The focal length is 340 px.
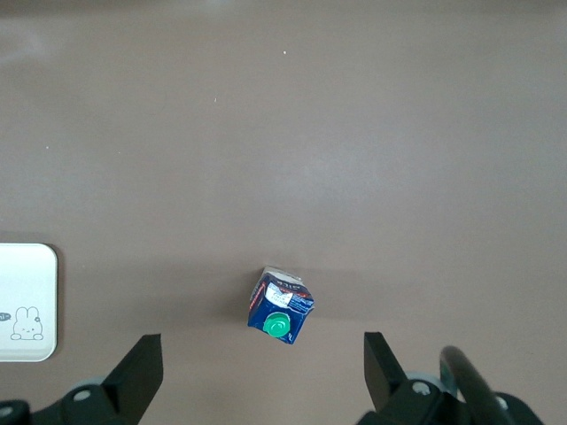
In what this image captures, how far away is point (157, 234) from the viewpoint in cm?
64.1

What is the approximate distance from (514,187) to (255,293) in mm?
519

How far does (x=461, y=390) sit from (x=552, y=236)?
0.697 meters

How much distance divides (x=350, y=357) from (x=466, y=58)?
23.67 inches

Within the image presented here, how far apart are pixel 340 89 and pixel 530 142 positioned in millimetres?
370

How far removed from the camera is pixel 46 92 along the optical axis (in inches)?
24.96

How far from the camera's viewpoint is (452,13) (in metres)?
0.630

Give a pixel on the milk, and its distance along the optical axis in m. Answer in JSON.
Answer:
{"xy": [281, 305], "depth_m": 0.441}

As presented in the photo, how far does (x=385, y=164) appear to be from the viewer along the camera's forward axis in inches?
25.13

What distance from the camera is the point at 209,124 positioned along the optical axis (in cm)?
63.6

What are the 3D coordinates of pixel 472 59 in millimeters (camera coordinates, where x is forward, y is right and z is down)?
(633, 348, -288)

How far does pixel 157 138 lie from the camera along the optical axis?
0.636 meters

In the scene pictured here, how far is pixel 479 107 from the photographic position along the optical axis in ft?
2.085

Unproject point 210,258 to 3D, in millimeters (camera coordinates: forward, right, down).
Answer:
(643, -141, 83)

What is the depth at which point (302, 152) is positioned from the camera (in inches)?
25.10
